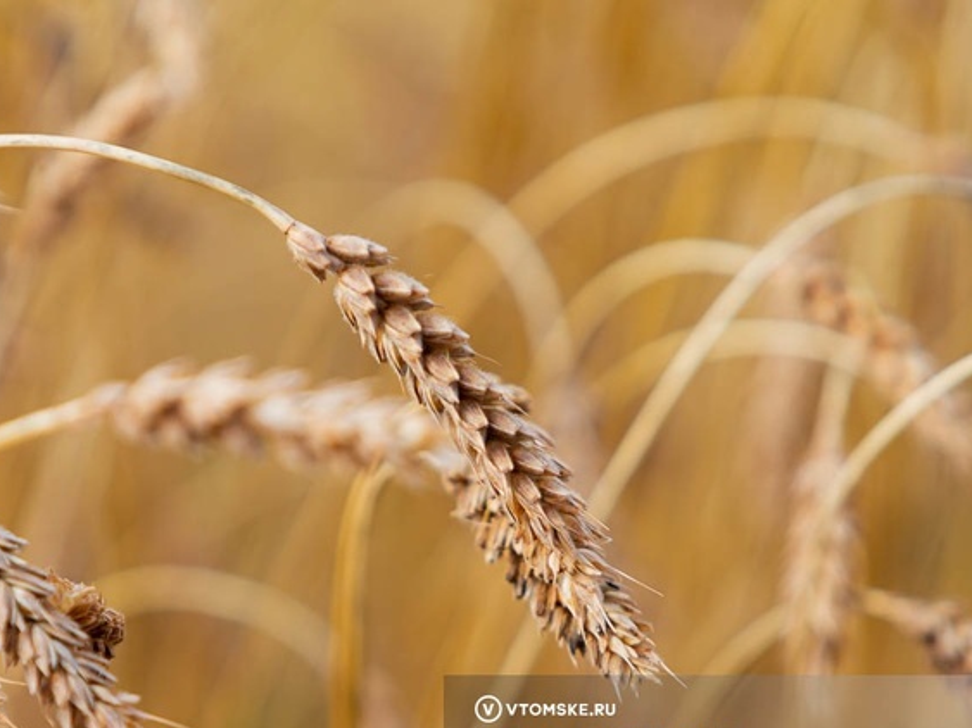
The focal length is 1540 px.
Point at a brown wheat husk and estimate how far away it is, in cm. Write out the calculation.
Location: (494, 458)
Edge pixels: (304, 226), (646, 675)
Size in pixels = sqrt((646 - 304)**2 + (675 - 226)**2) = 564 px
Actual size ~ 8.5 cm
Distance = focal length * actual size / size in pixels = 1540 * 8.5 / 564 = 23.2 cm
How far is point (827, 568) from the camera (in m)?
0.332
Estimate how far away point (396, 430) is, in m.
0.291
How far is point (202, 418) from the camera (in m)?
0.300
